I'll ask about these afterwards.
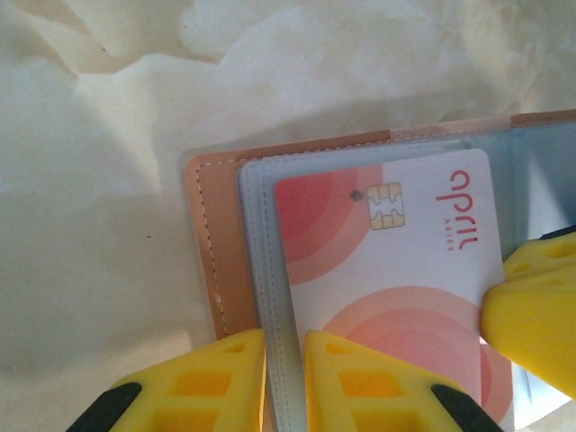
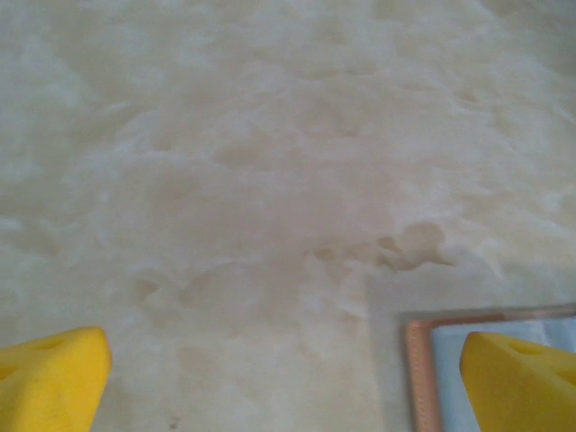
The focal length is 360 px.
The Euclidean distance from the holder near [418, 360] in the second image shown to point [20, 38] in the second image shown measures 11.7 in.
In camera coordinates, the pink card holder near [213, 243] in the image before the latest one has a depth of 3.6 in.
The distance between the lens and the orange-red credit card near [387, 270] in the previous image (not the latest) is 3.7 in.
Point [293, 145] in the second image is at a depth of 8.3 in.
